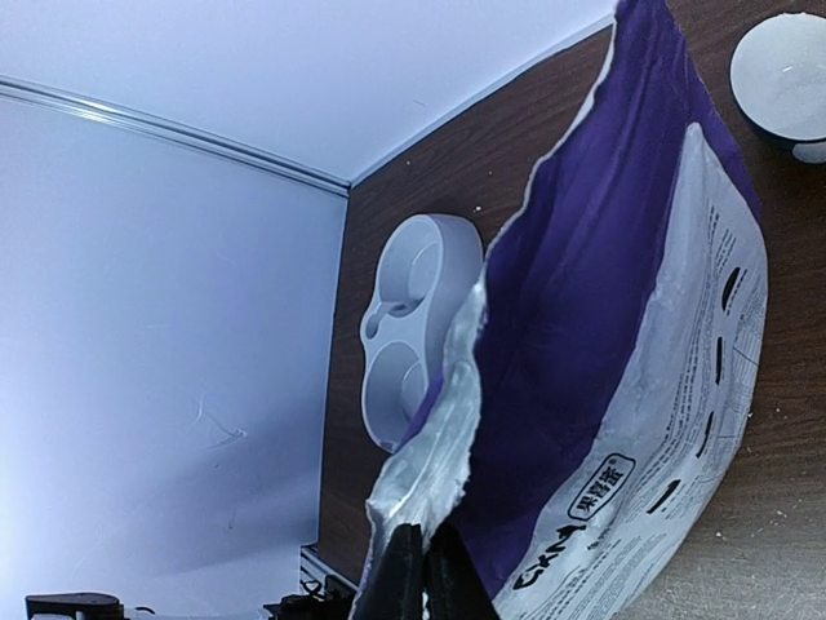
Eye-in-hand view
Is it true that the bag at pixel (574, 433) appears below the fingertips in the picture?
no
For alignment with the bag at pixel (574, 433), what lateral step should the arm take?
42 mm to the right
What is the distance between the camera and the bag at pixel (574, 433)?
114 mm
